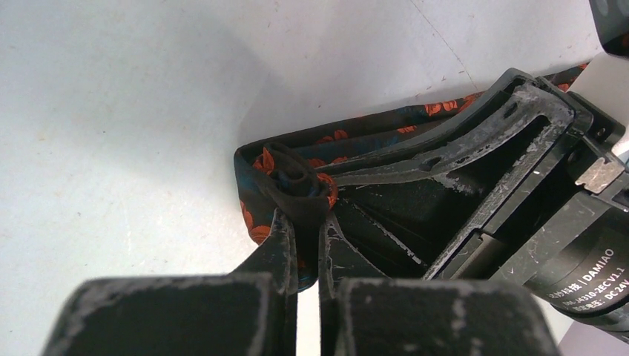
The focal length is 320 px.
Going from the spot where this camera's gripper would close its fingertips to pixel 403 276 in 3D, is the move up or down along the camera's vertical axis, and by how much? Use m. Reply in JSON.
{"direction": "down", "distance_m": 0.027}

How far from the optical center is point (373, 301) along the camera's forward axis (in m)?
0.04

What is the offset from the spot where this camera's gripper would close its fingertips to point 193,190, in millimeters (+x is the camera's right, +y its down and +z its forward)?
(-61, -12, 15)

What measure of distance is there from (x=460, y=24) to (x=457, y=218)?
16.1 centimetres

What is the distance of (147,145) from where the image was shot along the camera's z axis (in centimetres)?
14.6

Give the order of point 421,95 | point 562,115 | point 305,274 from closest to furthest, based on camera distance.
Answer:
point 562,115 < point 305,274 < point 421,95

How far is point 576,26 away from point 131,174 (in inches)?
15.50

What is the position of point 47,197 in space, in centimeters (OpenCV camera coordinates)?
(-11.4, 0.8, 13.3)

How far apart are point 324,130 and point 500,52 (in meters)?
0.17

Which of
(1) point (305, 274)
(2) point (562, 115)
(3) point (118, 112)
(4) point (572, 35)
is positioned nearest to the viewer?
(2) point (562, 115)

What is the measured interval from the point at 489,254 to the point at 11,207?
0.19m

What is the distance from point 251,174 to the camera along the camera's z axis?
0.15m

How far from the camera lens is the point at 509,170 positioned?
4.08 inches

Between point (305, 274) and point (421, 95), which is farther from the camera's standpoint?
point (421, 95)

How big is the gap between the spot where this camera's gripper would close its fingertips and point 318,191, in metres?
0.01

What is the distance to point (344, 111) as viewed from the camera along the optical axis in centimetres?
19.7

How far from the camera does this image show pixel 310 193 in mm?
140

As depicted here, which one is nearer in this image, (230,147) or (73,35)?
(73,35)

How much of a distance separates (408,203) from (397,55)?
11.1 centimetres

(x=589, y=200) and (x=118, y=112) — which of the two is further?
(x=118, y=112)

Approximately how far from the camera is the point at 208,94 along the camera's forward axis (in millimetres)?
153

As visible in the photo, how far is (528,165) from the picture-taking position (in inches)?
3.94

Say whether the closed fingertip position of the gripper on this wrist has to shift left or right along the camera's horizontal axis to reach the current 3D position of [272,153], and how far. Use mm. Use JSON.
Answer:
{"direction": "left", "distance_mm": 19}

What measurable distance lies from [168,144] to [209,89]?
0.107 feet

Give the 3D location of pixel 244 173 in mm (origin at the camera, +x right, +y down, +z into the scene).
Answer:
(-35, -3, 156)

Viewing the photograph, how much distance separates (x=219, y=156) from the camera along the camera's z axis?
0.544 ft

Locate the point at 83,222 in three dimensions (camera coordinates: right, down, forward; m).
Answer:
(-0.106, 0.020, 0.144)
